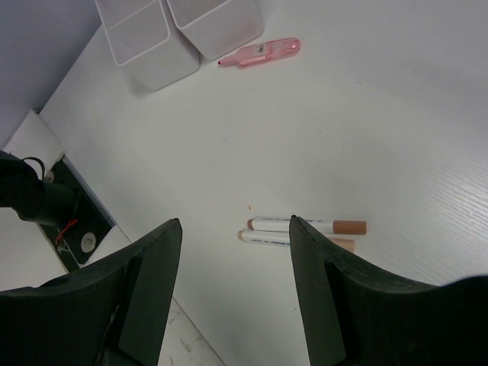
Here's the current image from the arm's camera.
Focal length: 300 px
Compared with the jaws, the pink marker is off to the right.
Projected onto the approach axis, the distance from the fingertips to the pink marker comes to thirty centimetres.
